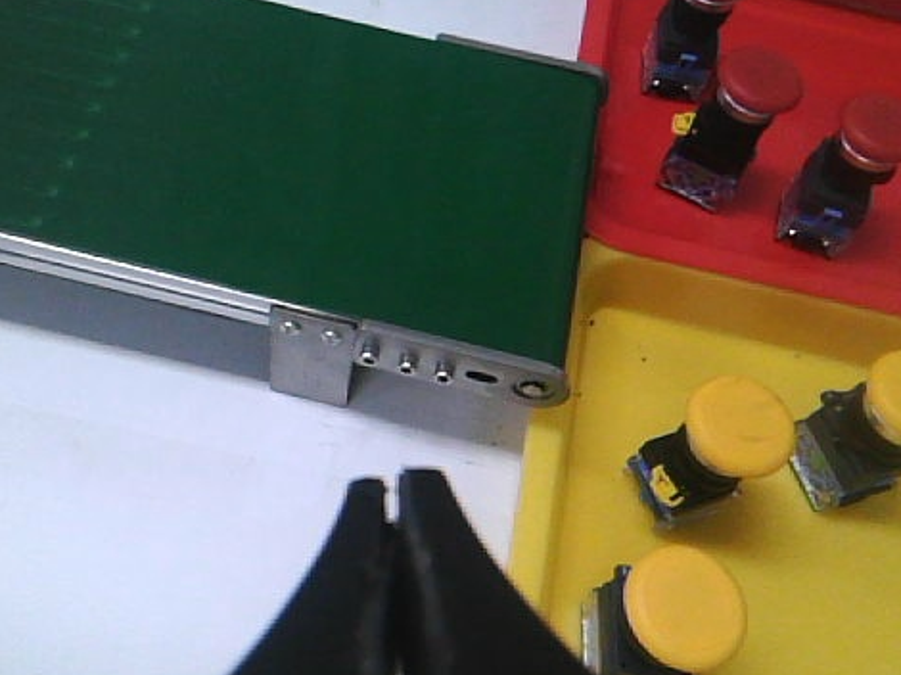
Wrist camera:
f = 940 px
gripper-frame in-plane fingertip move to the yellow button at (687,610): Right: 88 mm, then down: 124 mm.
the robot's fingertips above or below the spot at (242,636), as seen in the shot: Above.
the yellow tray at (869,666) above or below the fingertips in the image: Below.
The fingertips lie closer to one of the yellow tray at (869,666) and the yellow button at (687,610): the yellow button.
